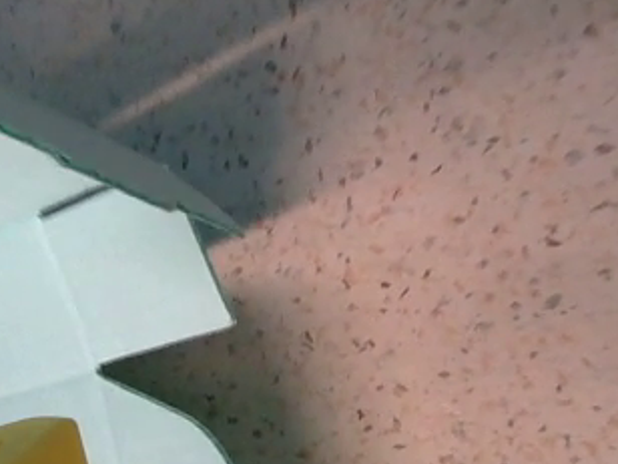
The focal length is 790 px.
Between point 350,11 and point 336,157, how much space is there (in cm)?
3.5

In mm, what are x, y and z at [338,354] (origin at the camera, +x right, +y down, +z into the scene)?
(7, 29, 191)

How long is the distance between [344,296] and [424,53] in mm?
60

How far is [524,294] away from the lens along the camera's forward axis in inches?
6.61

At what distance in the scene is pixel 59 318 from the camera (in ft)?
0.642

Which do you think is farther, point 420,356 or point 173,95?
point 173,95

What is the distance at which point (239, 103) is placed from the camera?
0.199 meters

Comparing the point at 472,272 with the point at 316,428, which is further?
the point at 316,428

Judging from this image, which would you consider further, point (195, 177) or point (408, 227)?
point (195, 177)

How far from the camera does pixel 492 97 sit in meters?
0.168

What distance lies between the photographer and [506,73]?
166 millimetres

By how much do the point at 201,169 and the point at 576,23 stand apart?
0.329 ft

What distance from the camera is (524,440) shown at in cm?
17.0

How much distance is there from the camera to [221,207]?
203 millimetres

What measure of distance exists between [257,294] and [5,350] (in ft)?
0.220

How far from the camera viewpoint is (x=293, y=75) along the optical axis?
191 millimetres

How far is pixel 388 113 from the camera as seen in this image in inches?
7.08

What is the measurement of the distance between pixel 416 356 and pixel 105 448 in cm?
7.7

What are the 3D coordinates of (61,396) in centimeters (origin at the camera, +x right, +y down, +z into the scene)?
(-6.0, 4.0, 20.3)

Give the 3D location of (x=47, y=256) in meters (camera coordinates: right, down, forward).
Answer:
(-0.061, 0.005, 0.191)

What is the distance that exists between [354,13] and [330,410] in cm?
9.5
